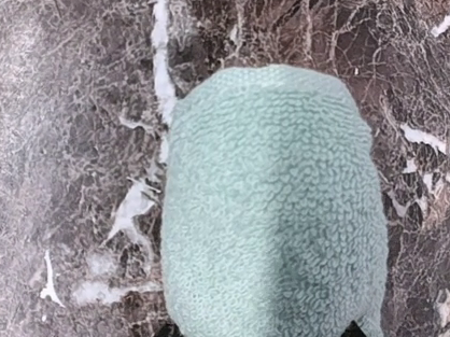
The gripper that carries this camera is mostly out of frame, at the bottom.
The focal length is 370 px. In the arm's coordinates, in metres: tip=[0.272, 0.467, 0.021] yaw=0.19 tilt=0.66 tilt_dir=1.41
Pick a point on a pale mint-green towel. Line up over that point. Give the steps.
Pale mint-green towel: pixel (273, 244)
Going straight down, the gripper lands at: (257, 335)
Error right in the picture ~ -0.005 m (measured in the arm's xy plane; from this camera angle, the point appears right of the landing spot)
Error up in the picture ~ 0.028 m
Picture right, in the arm's axes = (cos(yaw), sin(yaw)) = (cos(0.19), sin(0.19)) = (0.982, 0.189)
Picture up, in the arm's axes = (-sin(yaw), cos(yaw)) = (-0.189, 0.982)
Move = error right * picture right + error up * picture up = -0.005 * (0.982, 0.189) + 0.028 * (-0.189, 0.982) = (-0.010, 0.027) m
Target = tip + move = (0.272, 0.467) + (-0.010, 0.027) = (0.262, 0.494) m
Distance to move = sqrt((-0.010)**2 + 0.027**2) = 0.029 m
Already lined up (within 0.02 m)? 0.029 >= 0.02, so no
